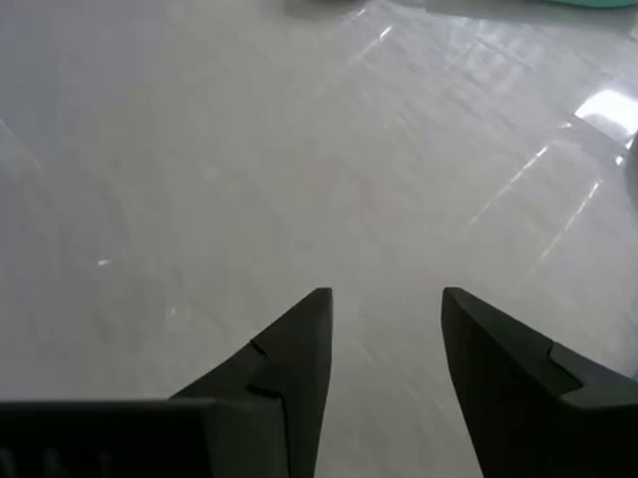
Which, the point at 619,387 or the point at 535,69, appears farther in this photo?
the point at 535,69

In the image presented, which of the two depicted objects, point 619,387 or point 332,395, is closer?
point 619,387

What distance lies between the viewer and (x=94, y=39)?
0.769ft

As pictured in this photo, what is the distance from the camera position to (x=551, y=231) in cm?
16.6

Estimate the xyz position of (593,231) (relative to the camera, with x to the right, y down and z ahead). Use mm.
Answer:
(108, -3, 164)

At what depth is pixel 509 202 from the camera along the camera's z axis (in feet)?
0.568

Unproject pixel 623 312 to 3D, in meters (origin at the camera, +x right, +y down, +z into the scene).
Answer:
(0.111, 0.027, 0.150)

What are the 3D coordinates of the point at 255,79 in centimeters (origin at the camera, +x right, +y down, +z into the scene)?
(-3.0, -7.6, 21.3)

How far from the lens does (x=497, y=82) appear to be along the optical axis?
199mm

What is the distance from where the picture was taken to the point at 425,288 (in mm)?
162

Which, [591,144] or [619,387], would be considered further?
[591,144]

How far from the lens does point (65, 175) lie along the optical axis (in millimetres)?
199

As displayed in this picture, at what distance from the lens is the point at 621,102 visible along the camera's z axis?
0.617ft

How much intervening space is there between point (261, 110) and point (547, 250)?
0.138 metres

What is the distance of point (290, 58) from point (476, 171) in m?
0.106

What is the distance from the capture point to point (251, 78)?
21.3 centimetres

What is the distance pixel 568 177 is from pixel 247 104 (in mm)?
146

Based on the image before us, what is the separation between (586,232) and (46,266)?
213mm

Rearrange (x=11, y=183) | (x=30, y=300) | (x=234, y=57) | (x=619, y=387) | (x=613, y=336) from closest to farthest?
1. (x=619, y=387)
2. (x=613, y=336)
3. (x=30, y=300)
4. (x=11, y=183)
5. (x=234, y=57)

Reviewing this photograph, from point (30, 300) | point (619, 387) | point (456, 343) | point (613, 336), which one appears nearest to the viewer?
point (619, 387)

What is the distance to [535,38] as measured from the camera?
0.208 metres

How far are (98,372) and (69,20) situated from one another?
0.190 m

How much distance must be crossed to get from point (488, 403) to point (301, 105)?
0.160 metres
